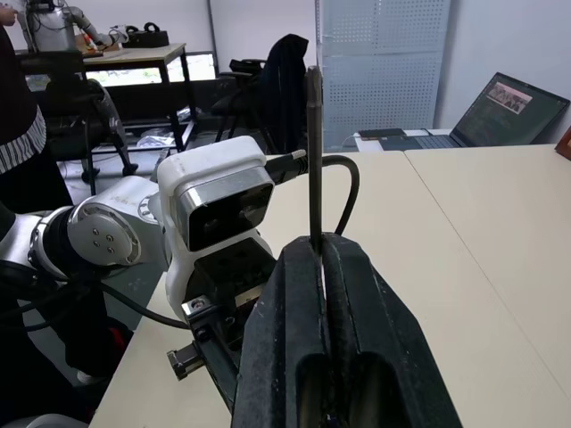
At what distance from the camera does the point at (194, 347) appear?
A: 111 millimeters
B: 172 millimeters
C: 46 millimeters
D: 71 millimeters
B
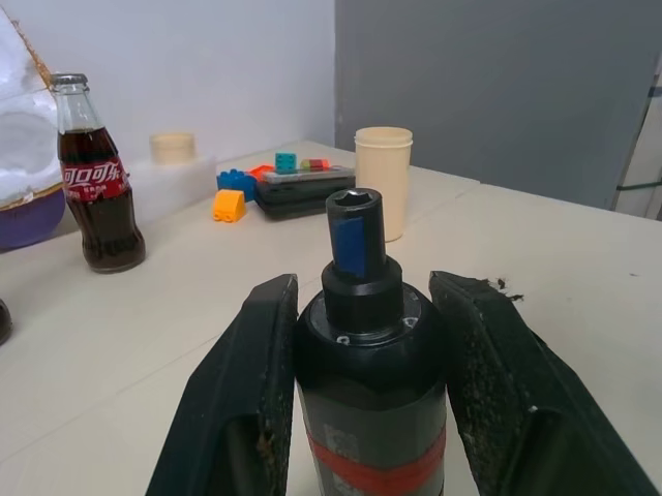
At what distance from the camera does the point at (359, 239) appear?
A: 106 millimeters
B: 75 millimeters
B
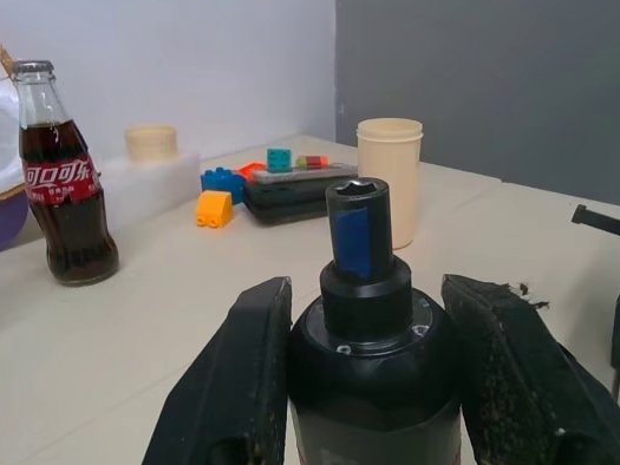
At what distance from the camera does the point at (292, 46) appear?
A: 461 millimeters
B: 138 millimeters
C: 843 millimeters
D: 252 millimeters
C
